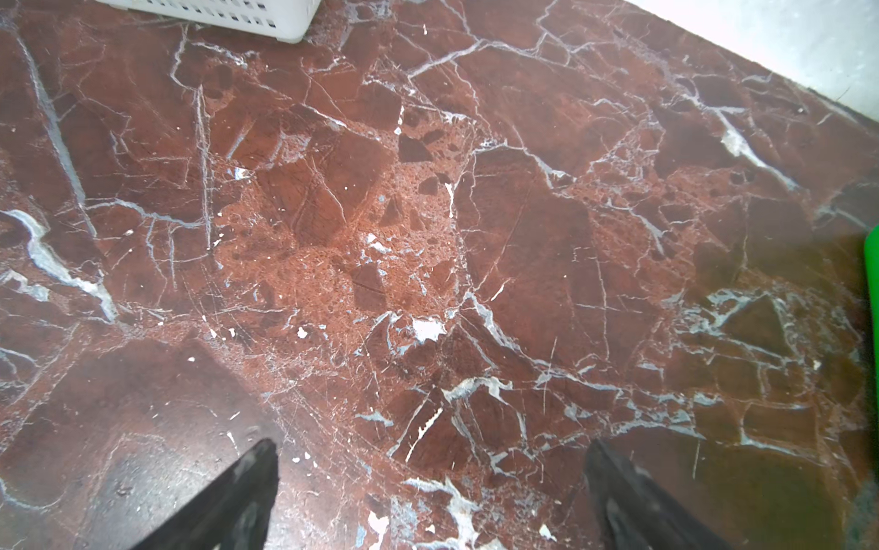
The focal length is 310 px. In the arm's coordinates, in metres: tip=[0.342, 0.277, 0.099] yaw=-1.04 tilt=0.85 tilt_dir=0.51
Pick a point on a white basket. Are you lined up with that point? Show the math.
White basket: at (273, 18)
Spot straight below the gripper: (420, 433)
Offset right in the image ≈ -0.117 m
Offset up in the image ≈ 0.280 m
Image right, in the arm's axes = (cos(yaw), sin(yaw)) = (cos(-1.04), sin(-1.04)) = (0.506, -0.862)
Image up, in the arm's axes = (-sin(yaw), cos(yaw)) = (0.862, 0.506)
Move = offset right · image right + offset up · image up = -0.117 · (0.506, -0.862) + 0.280 · (0.862, 0.506) = (0.182, 0.243) m
Target = tip + move = (0.342, 0.277) + (0.182, 0.243) = (0.524, 0.520) m
Distance to move = √(0.182² + 0.243²) = 0.304 m
Lined up (within 0.02 m)? 0.304 ≥ 0.02, so no
